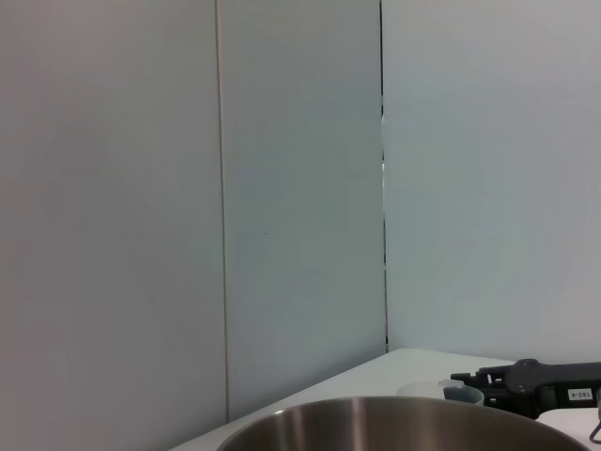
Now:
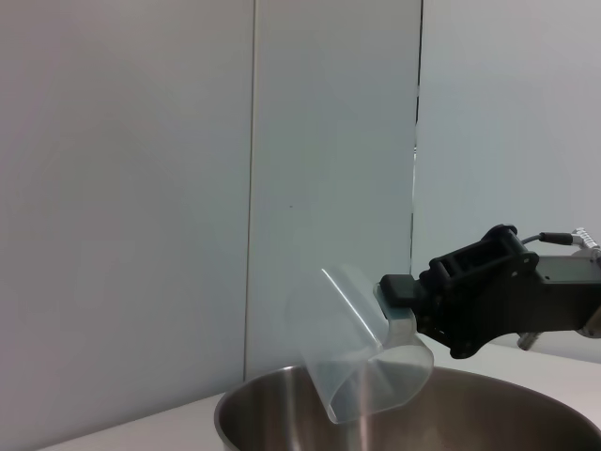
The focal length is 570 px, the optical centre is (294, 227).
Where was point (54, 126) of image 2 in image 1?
[15, 170]
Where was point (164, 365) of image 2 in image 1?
[145, 409]
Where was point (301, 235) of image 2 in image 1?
[277, 259]
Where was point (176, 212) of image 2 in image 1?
[147, 249]
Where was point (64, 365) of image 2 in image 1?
[39, 422]
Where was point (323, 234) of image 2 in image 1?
[298, 256]
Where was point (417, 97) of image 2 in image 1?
[381, 111]
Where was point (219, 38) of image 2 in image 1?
[181, 66]
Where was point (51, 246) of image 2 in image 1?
[18, 297]
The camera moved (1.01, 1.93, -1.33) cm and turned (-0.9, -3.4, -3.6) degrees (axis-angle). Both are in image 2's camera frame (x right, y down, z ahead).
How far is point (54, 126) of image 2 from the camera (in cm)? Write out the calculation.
Match in image 1: (15, 170)
Lens distortion: small
Corrected for the turn = (15, 170) rotated by (0.9, 3.4, 3.6) degrees = (60, 147)
Shift in y = 147 - 126 = 21 px
Pixels from centre = 147 - 227 = -80 px
Depth = (focal length × move down - pixels from centre × move ahead) / shift = (570 × 1.93 - (-80) × (-1.33)) / 21 = (1100.1 - 106.4) / 21 = 993.7 / 21 = 47.3 cm
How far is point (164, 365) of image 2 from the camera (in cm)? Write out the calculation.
Match in image 1: (145, 409)
Lens distortion: small
Corrected for the turn = (145, 409) rotated by (0.9, 3.4, 3.6) degrees = (171, 388)
Shift in y = 388 - 365 = 23 px
Pixels from centre = 388 - 227 = 161 px
Depth = (focal length × move down - pixels from centre × move ahead) / shift = (570 × 1.93 - 161 × (-1.33)) / 23 = (1100.1 - (-214.13)) / 23 = 1314.23 / 23 = 57.1 cm
